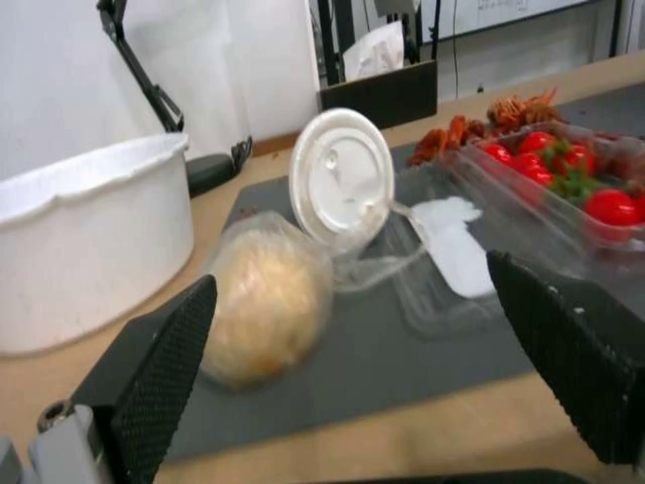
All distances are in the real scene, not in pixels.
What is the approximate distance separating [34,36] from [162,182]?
624 millimetres

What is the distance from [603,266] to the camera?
0.616ft

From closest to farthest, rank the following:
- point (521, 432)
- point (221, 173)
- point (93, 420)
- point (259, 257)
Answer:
point (93, 420) < point (521, 432) < point (259, 257) < point (221, 173)

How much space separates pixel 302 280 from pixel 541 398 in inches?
4.94

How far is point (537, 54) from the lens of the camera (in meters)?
2.64

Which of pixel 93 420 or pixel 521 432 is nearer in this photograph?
pixel 93 420

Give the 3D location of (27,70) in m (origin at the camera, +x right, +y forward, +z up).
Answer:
(-0.602, 0.666, 0.271)

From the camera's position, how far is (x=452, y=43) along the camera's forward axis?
99.58 inches

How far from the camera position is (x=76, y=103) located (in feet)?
2.27

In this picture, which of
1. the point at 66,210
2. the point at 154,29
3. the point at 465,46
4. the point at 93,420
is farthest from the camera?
the point at 465,46

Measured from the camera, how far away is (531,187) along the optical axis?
0.779 ft

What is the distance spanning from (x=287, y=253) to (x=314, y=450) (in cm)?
8.4

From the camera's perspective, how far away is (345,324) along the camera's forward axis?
0.21 m

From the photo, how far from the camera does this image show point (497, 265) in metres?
0.11

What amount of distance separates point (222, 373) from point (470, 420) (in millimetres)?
130

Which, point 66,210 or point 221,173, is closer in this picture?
point 66,210

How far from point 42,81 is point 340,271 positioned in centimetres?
78.9

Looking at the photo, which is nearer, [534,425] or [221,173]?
[534,425]

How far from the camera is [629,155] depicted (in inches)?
10.04

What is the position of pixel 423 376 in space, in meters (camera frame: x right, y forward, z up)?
(0.054, 0.170, -0.051)

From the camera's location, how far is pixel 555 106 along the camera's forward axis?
0.51 metres

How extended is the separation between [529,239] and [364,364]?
5.30 inches

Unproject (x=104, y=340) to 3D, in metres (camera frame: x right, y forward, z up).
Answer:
(-0.178, 0.267, -0.058)
